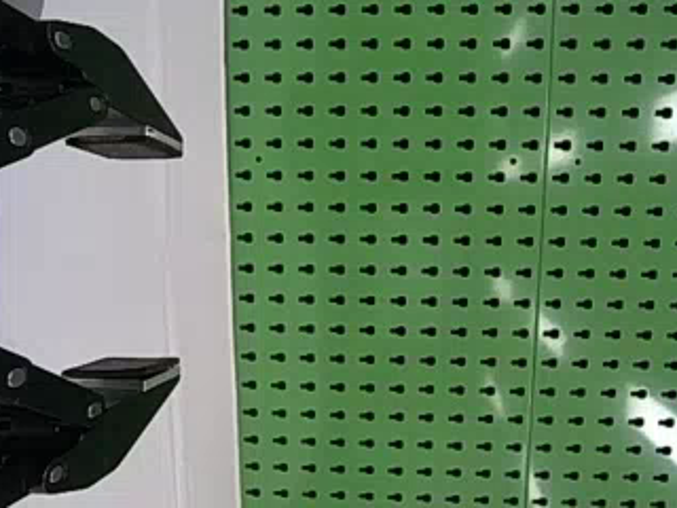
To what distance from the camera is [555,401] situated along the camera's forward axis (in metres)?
0.718

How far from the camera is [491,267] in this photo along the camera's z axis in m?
0.708

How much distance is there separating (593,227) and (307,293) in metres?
0.464

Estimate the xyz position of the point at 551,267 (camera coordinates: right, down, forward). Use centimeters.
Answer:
(33.7, 2.2, 69.6)

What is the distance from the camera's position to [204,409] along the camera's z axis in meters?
0.710

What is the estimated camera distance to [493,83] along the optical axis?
0.678 m

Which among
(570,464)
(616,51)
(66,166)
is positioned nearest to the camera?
(66,166)

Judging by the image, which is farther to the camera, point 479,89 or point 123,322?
point 479,89

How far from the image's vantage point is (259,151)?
29.01 inches

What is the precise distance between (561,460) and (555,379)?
0.138 m

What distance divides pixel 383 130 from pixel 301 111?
0.435 ft

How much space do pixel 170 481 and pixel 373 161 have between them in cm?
54.4

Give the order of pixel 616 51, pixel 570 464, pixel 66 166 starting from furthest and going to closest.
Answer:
pixel 570 464 > pixel 616 51 > pixel 66 166

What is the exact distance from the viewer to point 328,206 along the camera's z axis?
0.732 m

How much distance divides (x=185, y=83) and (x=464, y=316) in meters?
0.563

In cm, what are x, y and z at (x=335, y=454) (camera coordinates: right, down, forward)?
(-0.4, 34.0, 77.4)

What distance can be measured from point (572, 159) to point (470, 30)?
250mm

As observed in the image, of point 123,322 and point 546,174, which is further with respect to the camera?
point 546,174

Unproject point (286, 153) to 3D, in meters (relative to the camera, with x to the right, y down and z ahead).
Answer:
(-0.080, -0.159, 0.731)

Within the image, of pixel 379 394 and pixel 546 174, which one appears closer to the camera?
pixel 546 174

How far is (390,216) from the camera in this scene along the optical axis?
2.367 ft

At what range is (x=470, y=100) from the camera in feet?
2.250

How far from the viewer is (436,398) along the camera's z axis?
742mm
